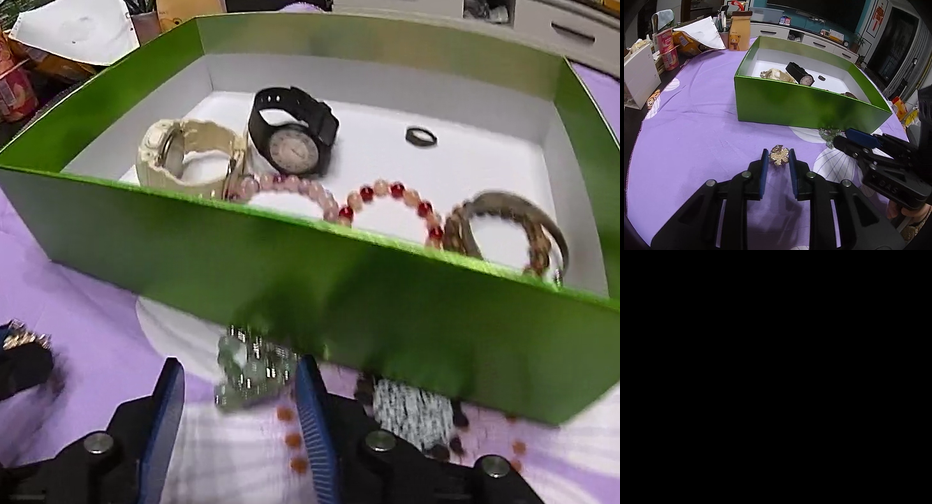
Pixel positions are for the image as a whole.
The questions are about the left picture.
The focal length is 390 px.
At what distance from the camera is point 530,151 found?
23.8cm

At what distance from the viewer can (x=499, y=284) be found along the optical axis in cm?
8.6

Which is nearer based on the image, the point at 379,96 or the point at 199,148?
the point at 199,148

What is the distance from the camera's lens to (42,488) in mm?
54

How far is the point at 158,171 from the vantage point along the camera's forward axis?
18.6cm

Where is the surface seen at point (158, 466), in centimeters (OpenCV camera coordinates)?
(-3.3, 4.9, 7.5)

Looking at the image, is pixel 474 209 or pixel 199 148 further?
pixel 199 148

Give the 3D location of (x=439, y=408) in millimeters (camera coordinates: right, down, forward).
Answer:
(51, 57, 135)

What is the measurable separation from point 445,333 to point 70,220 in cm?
14.6

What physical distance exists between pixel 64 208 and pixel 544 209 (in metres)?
0.247

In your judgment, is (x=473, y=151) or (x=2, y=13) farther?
(x=2, y=13)

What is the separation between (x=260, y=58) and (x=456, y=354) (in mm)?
254

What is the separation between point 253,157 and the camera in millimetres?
227

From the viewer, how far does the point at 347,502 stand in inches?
2.50

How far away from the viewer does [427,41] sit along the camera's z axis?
0.224 metres

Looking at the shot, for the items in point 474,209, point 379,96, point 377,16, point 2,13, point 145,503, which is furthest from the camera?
point 2,13

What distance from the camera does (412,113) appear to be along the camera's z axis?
268 millimetres

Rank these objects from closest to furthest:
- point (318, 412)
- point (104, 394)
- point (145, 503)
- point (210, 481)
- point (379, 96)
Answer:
point (145, 503) → point (318, 412) → point (210, 481) → point (104, 394) → point (379, 96)

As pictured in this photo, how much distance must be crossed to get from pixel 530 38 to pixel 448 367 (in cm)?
186.9

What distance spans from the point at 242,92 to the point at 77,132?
0.151 meters

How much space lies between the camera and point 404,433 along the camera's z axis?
0.130m

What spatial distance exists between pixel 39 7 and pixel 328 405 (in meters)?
0.639

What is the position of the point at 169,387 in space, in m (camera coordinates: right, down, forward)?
(-0.038, 0.038, 0.099)
